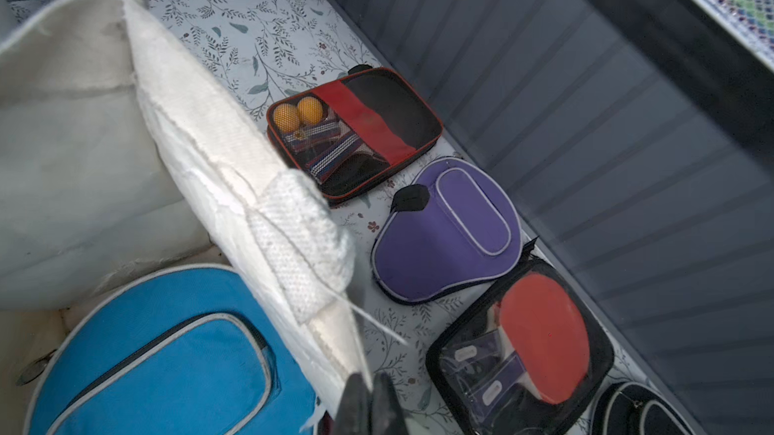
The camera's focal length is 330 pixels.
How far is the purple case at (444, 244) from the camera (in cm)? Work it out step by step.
Real size ≈ 18.0 cm
Edge pixels: (421, 171), (459, 288)
Apparent size = √((459 - 421)² + (288 - 171)²) = 123 px
Distance from the camera = focal length × real size / apparent size = 330 × 18.0 / 123 = 48.3 cm
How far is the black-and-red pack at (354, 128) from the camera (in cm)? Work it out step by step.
Real size ≈ 17.2 cm
Edge pixels: (325, 84), (386, 178)
Apparent size = √((386 - 325)² + (178 - 84)²) = 112 px
Distance from the camera = focal length × real size / apparent size = 330 × 17.2 / 112 = 50.7 cm
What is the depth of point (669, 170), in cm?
42.7
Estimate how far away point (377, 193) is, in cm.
51.6
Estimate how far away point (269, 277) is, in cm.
10.9
